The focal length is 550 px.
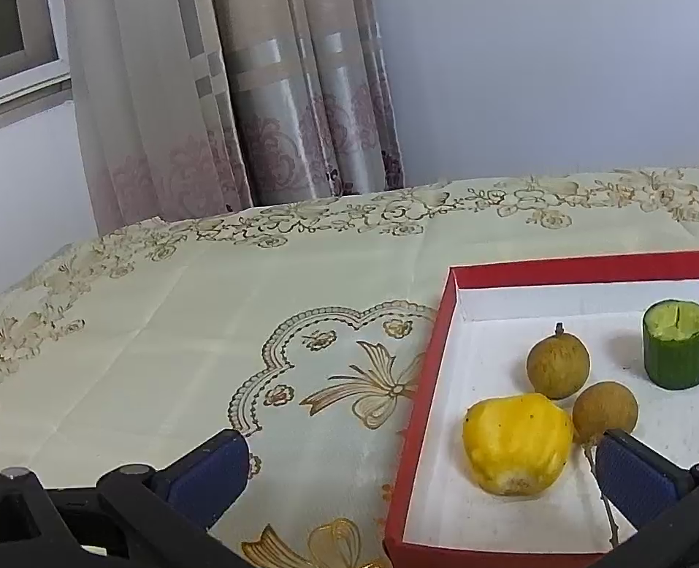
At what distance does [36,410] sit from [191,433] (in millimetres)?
141

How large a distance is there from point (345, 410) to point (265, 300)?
0.485 ft

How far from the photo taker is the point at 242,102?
84.8 centimetres

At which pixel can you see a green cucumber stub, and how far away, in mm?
(678, 343), 204 mm

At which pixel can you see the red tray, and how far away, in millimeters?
(421, 403), 219 millimeters

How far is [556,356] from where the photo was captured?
8.94 inches

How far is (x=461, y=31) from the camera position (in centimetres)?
108.5

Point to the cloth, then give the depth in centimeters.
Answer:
(209, 292), 42.5 centimeters

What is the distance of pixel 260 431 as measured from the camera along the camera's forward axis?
27.0 cm

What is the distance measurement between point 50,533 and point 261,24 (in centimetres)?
86.0

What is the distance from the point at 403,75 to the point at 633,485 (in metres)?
1.226

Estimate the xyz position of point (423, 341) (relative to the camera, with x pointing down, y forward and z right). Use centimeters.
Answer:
(3.3, 30.8, 4.2)

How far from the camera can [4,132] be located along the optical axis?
75.1cm

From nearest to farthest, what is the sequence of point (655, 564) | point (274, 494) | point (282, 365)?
point (655, 564) → point (274, 494) → point (282, 365)

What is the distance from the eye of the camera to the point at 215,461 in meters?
0.127

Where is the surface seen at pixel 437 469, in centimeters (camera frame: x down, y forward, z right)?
(7.8, 21.8, 3.6)

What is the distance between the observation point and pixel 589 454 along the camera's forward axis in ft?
0.651

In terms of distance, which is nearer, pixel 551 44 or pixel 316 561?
pixel 316 561

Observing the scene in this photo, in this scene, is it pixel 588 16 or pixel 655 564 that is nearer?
pixel 655 564

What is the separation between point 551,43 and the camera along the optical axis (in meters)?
0.989
